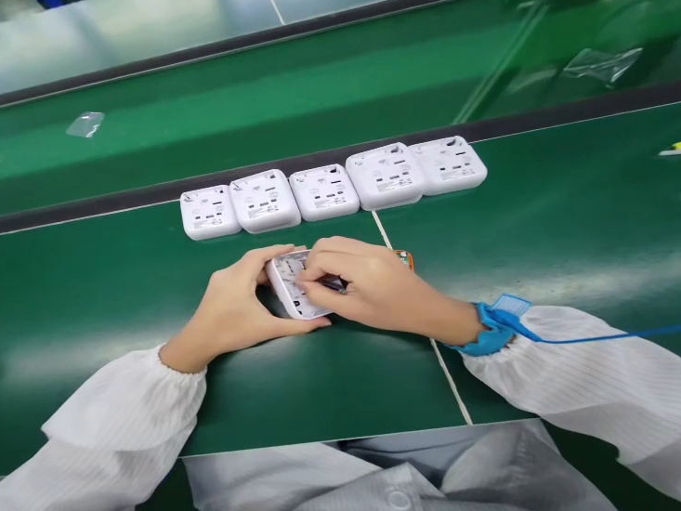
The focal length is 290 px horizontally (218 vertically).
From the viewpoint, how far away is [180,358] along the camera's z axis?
0.208 metres

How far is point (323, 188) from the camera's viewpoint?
1.062ft

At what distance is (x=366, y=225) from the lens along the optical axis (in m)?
0.341

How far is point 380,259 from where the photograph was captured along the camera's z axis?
22.3 cm

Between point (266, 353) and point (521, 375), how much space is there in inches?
7.62

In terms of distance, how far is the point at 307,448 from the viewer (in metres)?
0.325

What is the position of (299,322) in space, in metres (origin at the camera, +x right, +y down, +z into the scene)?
(-0.035, 0.075, 0.244)

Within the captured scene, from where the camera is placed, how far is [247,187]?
306 mm

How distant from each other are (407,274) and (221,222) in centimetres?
19.8

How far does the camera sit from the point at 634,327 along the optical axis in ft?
1.085

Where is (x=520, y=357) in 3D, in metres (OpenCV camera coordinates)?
(0.119, 0.093, 0.233)

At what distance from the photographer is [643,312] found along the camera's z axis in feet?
1.096

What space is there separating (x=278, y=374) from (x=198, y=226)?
0.216m

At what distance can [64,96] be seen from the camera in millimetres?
398

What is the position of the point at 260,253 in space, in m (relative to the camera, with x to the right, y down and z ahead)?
(-0.067, -0.002, 0.238)

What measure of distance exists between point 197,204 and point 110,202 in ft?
0.421
